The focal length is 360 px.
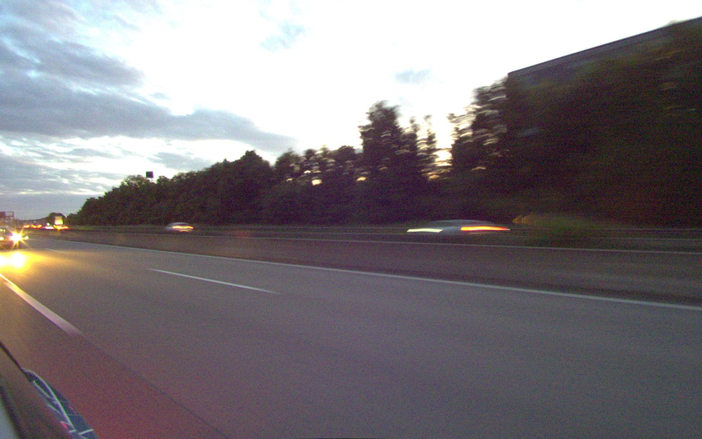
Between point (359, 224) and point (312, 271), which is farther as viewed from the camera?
point (359, 224)

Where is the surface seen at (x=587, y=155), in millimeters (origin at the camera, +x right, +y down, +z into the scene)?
(22076, -5556, 33349)

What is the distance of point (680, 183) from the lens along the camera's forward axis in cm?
2381

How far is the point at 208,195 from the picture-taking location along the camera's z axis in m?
73.7

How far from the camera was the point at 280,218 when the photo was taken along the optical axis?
178ft

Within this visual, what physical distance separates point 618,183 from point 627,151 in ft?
7.90

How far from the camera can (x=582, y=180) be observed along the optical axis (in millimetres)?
30279

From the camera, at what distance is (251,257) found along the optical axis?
15.3 m

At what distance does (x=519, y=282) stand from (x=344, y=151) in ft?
156

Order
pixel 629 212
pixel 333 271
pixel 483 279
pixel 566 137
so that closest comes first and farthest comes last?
pixel 483 279, pixel 333 271, pixel 629 212, pixel 566 137

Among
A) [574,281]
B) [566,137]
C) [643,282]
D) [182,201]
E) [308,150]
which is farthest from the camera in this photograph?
[182,201]

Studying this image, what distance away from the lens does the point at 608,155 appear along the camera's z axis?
2669cm

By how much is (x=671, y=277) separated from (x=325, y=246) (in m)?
8.95

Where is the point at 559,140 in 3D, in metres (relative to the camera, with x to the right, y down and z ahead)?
(19.01, -6.70, 32.46)

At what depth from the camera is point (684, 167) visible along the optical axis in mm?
23814

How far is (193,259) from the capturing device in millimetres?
15887

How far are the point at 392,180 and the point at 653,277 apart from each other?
3409 centimetres

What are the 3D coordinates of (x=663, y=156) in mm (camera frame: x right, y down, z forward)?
(21344, -4043, 24479)

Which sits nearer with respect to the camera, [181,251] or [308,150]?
[181,251]

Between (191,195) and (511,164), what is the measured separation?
65.7 m

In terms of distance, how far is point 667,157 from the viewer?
24.3 metres

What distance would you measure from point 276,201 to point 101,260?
38.4 meters
